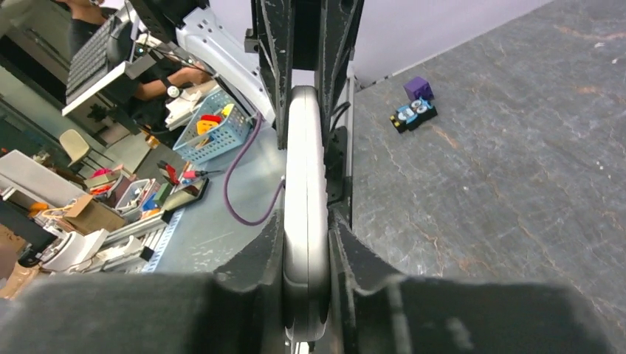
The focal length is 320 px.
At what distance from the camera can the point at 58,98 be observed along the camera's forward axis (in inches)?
178.47

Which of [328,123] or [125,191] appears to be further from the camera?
[125,191]

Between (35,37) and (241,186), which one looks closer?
(241,186)

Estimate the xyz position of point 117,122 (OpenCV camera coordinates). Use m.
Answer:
(-3.409, -0.983, 5.556)

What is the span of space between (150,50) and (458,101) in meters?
0.681

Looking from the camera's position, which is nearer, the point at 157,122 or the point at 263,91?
the point at 263,91

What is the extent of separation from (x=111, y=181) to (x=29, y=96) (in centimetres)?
260.1

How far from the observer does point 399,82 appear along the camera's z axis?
0.661 m

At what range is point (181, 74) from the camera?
1383 millimetres

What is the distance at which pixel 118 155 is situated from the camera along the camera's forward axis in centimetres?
501.6

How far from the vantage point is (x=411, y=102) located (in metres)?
0.559

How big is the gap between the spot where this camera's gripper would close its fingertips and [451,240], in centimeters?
27.8

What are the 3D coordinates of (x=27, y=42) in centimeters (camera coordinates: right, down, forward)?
(-377.0, -180.5, 421.2)

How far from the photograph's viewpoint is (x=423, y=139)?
1.663ft

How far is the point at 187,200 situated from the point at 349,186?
466 millimetres

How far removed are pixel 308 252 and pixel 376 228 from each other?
34.6cm

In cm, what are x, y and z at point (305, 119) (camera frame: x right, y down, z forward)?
(-0.3, -2.9, 15.9)

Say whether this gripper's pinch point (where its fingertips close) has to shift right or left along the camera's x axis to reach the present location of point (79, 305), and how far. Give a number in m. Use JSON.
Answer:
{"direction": "left", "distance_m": 0.022}

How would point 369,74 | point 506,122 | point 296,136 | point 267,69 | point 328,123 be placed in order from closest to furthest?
point 296,136, point 328,123, point 267,69, point 506,122, point 369,74

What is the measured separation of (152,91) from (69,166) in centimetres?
441.0

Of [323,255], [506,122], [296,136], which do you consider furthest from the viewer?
[506,122]

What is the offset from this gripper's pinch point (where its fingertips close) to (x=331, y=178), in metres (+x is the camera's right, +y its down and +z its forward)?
(0.037, -0.017, 0.398)

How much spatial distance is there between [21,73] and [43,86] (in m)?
0.266

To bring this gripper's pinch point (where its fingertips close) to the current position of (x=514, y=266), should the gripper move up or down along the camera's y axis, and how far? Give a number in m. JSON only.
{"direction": "down", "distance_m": 0.071}

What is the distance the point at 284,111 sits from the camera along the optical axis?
0.176m

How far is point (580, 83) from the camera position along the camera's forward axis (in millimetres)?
415

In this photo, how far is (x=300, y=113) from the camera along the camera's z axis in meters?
0.164
